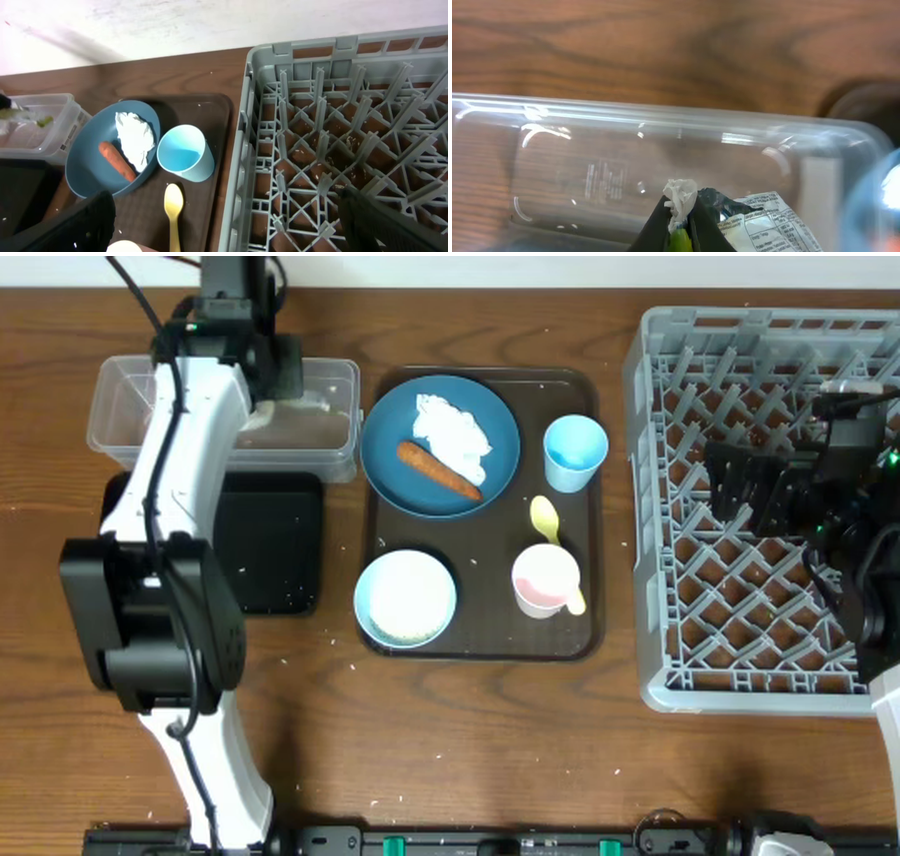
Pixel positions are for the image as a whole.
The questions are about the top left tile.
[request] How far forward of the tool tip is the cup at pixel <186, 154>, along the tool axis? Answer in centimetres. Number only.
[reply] 26.1
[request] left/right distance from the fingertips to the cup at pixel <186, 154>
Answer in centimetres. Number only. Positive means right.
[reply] -6.2
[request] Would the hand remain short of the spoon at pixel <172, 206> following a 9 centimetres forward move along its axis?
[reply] yes
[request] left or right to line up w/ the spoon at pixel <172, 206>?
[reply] left
